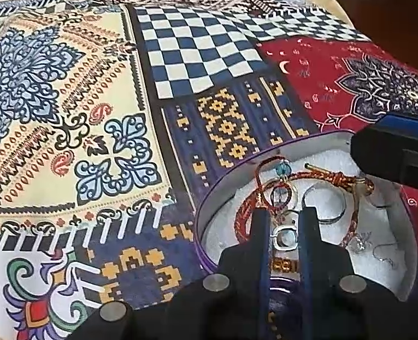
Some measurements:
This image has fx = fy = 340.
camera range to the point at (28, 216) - 16.6 cm.
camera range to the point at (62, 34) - 23.8 cm.
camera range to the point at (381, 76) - 23.1 cm.
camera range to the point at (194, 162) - 19.4 cm.
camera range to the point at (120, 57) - 22.9 cm.
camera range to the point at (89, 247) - 16.7 cm.
